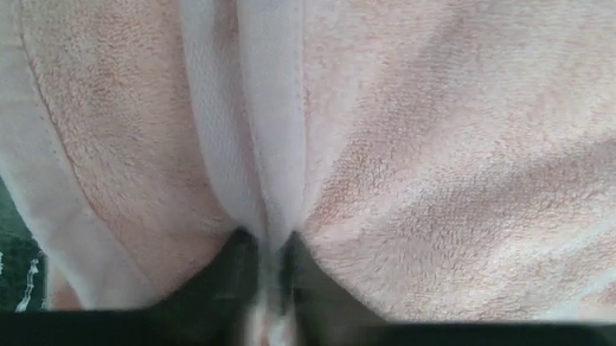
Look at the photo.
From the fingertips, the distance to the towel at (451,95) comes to 7 cm.
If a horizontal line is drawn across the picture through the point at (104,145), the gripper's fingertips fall below it.
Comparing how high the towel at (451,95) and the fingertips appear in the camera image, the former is higher.
